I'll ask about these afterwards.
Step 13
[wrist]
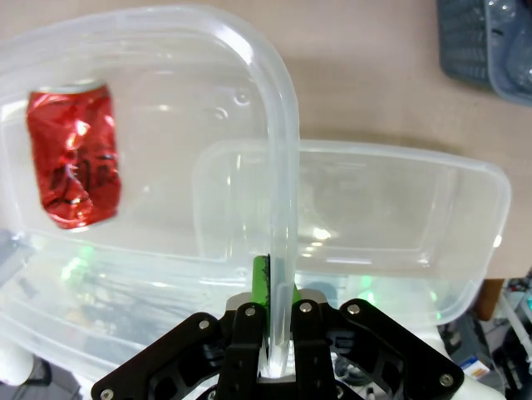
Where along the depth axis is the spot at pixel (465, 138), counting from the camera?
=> It's about 31.4 cm away.
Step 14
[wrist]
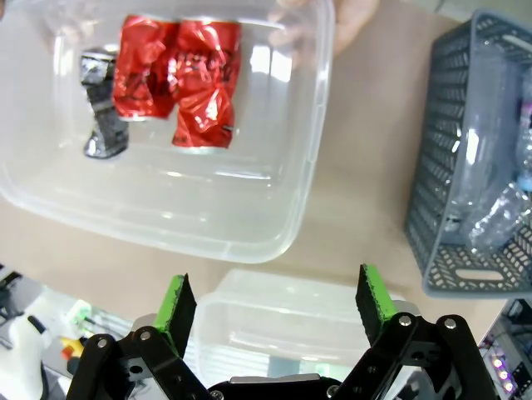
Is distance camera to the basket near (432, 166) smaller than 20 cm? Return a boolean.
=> False
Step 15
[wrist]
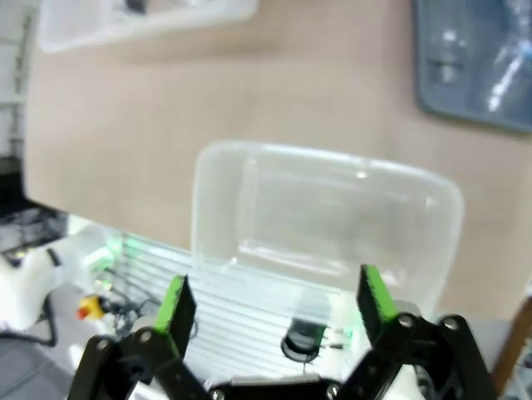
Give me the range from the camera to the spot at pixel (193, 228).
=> Maybe 39.6 cm.
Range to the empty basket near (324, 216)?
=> That's 44.0 cm.
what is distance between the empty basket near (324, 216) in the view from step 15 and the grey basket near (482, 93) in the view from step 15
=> It's about 30.0 cm.
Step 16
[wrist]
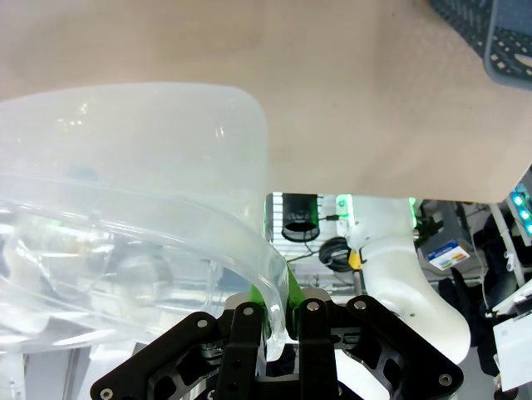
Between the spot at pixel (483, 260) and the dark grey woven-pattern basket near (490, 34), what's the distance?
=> That's roughly 246.6 cm.
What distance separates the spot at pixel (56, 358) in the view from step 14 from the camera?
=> It's roughly 213.0 cm from the lens.
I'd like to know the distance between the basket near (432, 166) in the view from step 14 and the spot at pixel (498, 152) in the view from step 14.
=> I get 14.1 cm.
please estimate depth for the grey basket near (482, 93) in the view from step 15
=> Estimated at 32.1 cm.
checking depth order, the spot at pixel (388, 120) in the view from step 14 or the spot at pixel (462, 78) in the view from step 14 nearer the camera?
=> It looks like the spot at pixel (462, 78) in the view from step 14 is nearer.
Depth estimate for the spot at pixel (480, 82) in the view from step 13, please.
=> It's 20.4 cm away.
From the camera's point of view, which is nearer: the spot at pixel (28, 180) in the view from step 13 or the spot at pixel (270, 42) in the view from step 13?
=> The spot at pixel (270, 42) in the view from step 13, I think.
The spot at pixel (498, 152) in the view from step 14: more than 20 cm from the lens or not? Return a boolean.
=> True
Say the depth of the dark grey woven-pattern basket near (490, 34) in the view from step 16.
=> Somewhere near 13.1 cm.
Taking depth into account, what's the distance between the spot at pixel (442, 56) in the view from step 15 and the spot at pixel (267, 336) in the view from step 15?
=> Straight line: 67.4 cm.
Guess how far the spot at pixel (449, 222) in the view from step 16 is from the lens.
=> 144.7 cm.
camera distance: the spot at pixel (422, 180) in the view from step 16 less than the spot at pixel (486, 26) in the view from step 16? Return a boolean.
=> False
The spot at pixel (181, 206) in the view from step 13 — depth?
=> It's 37.6 cm away.
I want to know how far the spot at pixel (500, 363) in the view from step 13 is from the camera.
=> Roughly 156.2 cm.
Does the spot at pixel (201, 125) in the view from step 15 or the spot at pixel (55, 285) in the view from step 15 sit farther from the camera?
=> The spot at pixel (55, 285) in the view from step 15 is the more distant one.
